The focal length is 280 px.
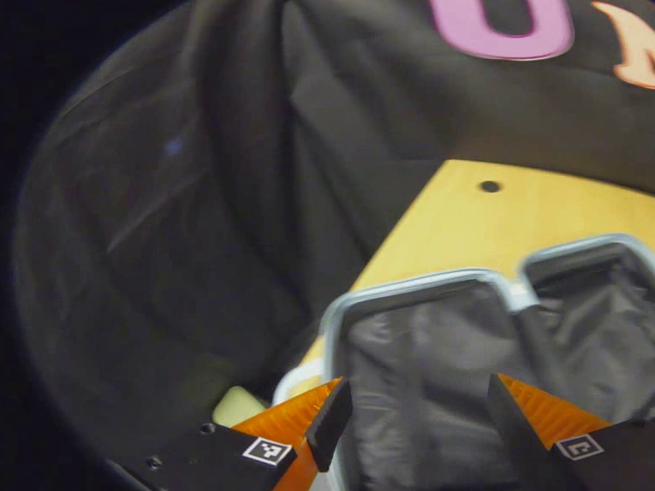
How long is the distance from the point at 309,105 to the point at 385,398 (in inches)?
32.80

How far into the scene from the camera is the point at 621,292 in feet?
0.695

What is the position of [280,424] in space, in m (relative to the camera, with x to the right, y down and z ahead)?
(-0.025, 0.076, 0.085)

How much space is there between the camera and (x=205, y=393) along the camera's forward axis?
2.396 ft

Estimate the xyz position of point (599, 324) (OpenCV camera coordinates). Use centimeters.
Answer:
(33.8, 11.2, 20.4)

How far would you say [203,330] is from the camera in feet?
2.292

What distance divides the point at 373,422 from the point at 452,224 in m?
0.415

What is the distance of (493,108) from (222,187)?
2.293ft

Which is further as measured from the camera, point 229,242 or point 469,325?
point 229,242

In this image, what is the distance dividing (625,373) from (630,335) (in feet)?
0.214

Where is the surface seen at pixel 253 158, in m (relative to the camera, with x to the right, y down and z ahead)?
(-0.223, -0.275, 0.729)

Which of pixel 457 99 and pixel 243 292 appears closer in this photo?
pixel 457 99

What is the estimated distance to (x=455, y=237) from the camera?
454 mm

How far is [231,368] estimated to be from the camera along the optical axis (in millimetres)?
792

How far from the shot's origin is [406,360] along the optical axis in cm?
29.7

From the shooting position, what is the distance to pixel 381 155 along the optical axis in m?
0.772

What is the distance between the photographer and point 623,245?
0.740ft

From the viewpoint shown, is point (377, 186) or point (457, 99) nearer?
point (457, 99)

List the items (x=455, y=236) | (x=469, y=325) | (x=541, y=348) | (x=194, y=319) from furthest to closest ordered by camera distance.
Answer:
(x=194, y=319) > (x=455, y=236) > (x=469, y=325) > (x=541, y=348)

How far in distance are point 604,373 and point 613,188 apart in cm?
55.3

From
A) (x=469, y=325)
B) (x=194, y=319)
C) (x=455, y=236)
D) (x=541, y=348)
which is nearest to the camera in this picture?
(x=541, y=348)

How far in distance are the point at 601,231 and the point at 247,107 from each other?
0.917 meters

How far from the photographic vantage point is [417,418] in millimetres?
236
